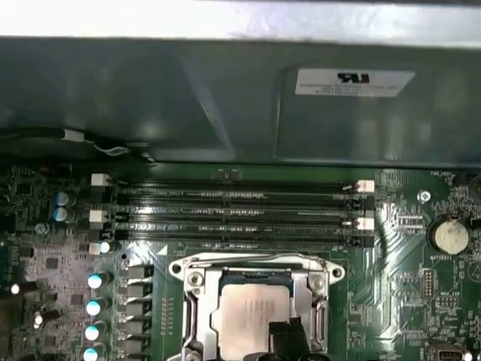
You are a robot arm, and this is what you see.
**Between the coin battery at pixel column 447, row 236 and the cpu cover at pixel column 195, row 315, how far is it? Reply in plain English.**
A straight line from the cpu cover at pixel column 195, row 315 to the coin battery at pixel column 447, row 236 would be 153mm long.

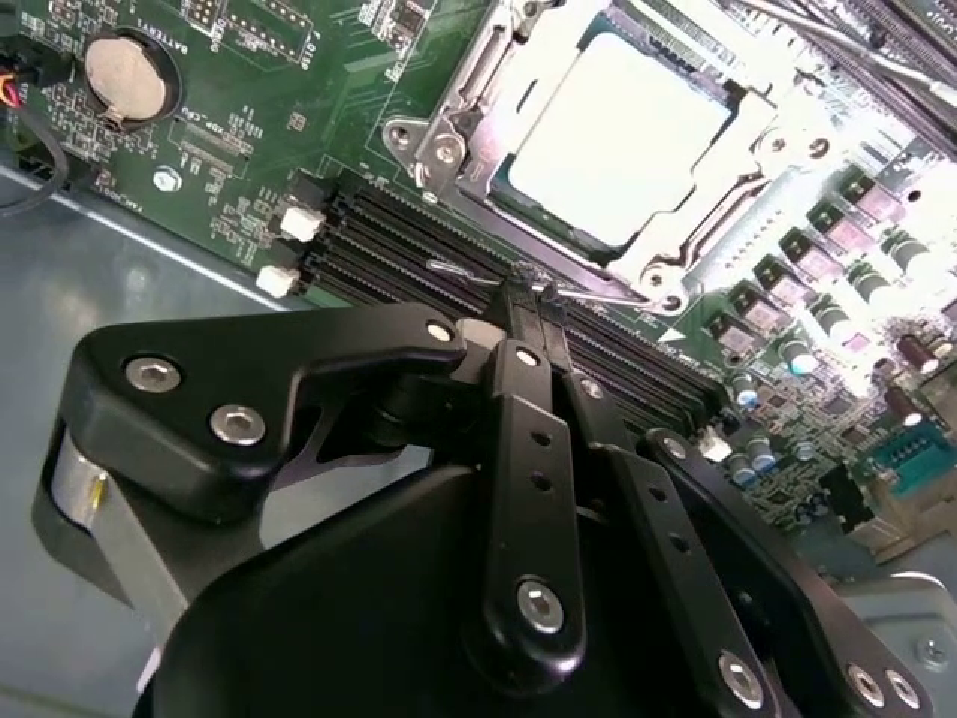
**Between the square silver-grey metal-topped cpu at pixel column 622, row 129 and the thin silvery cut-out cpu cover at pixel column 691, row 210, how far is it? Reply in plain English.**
A straight line from the thin silvery cut-out cpu cover at pixel column 691, row 210 to the square silver-grey metal-topped cpu at pixel column 622, row 129 would be 30mm long.

